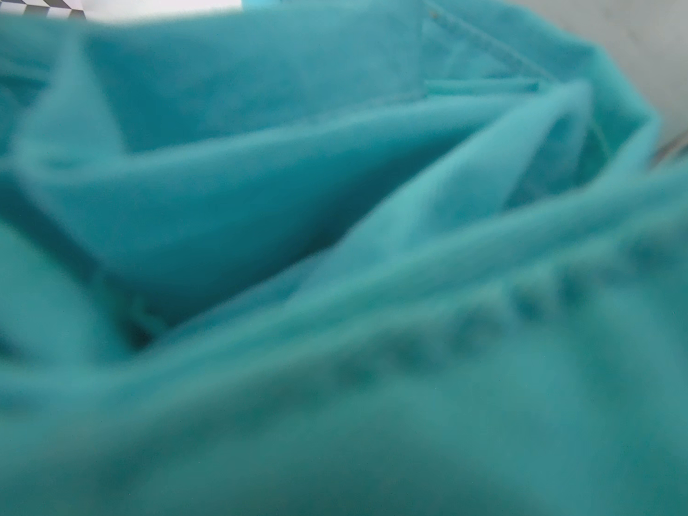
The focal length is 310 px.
Q1. What depth does the camera see the point at (582, 475) at?
A1. 4.9 cm.

Q2. Give the depth of the point at (261, 464) relative to the camera.
A2. 5.7 cm.

Q3. Could you check if the point at (282, 463) is closer to the camera than 3.1 cm?
A3. No.

Q4. Is the gap between the camera and the point at (213, 473) smaller than 3 cm?
A4. No.

Q5. Camera-to-point at (620, 494) range?
A5. 4.7 cm.

